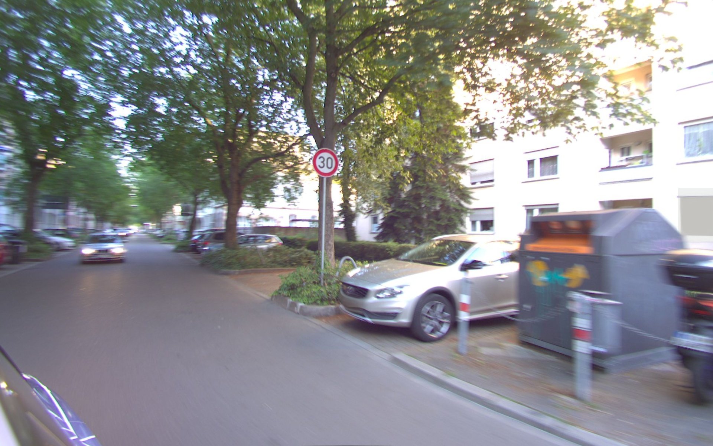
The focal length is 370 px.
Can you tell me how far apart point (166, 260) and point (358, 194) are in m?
13.6

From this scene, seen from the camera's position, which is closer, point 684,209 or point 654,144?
point 684,209

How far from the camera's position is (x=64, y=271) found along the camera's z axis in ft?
47.6

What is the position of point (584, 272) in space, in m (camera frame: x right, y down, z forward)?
(2.62, 0.56, 4.16)

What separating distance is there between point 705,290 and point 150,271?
16025mm

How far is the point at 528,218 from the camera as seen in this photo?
785 inches

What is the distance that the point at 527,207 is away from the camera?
64.4 ft

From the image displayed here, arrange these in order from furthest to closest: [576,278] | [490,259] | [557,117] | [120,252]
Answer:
[120,252]
[490,259]
[557,117]
[576,278]

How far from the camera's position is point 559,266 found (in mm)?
4460

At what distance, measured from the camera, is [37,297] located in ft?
28.2

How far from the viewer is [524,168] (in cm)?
1982

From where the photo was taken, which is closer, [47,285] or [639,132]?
[47,285]

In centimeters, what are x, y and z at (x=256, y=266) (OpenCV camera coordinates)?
(-368, 169, 1437)

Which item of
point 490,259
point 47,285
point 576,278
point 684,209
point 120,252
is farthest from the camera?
point 120,252

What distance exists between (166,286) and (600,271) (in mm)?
10616

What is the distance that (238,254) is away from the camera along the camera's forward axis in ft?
47.1

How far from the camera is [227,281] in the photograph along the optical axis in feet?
40.2

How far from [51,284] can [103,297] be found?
362cm

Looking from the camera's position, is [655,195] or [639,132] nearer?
[655,195]

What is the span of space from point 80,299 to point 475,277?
332 inches

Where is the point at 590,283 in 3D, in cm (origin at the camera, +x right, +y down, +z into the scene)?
(265, 66, 410)

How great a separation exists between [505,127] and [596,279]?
4.12 m

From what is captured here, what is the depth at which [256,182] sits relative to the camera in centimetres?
1891
